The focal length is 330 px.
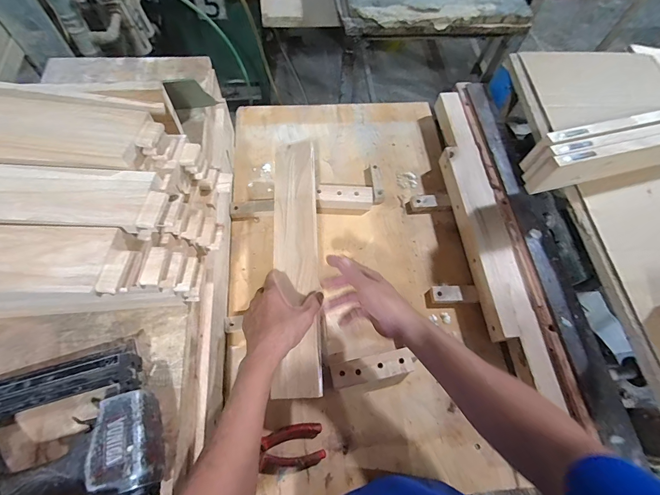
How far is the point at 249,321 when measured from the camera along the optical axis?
0.474 m

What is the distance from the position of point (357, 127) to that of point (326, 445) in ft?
2.240

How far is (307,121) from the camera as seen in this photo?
808 mm

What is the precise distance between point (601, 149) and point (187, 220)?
633 millimetres

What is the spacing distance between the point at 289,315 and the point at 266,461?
9.00 inches

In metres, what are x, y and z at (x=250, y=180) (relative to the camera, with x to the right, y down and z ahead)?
(-0.177, -0.148, 0.724)

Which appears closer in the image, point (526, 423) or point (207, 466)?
point (207, 466)

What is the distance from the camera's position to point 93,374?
1.252 feet

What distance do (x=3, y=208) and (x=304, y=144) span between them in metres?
0.449

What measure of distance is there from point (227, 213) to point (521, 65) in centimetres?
70.3

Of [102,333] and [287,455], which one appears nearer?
[102,333]

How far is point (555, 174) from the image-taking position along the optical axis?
517 mm

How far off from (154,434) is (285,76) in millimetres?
2058

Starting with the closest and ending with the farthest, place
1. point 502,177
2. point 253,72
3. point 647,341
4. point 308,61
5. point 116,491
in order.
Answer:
point 116,491 < point 647,341 < point 502,177 < point 253,72 < point 308,61

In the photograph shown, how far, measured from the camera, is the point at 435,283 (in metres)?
0.649

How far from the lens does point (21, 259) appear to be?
0.331 metres

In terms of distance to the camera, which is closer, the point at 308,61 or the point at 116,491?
the point at 116,491

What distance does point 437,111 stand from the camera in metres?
0.787

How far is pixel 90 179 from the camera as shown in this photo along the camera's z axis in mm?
373

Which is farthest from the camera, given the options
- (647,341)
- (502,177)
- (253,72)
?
(253,72)

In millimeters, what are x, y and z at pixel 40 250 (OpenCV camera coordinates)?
(-297, 3, 336)

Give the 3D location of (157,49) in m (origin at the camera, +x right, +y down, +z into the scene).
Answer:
(-0.946, -1.086, 1.792)

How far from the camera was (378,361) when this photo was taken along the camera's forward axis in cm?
54.9
